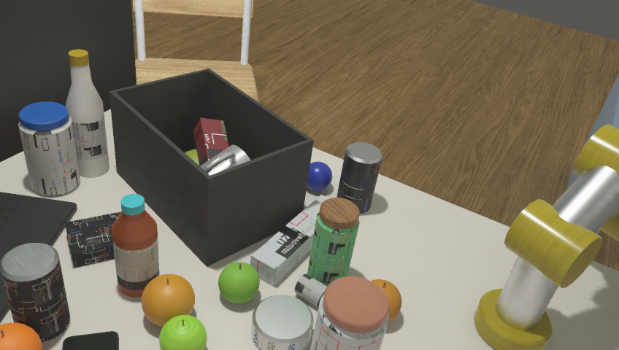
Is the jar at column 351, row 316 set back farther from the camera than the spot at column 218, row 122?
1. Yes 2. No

2.

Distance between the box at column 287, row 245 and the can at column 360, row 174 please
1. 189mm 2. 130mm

1.

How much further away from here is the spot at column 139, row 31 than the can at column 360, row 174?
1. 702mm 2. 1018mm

2.

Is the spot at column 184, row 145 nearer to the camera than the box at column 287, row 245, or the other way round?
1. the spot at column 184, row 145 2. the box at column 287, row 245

2.

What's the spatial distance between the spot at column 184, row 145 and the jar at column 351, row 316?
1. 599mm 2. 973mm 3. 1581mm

1.

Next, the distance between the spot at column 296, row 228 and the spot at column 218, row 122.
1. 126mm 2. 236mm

2.

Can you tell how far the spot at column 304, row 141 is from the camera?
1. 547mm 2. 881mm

2.

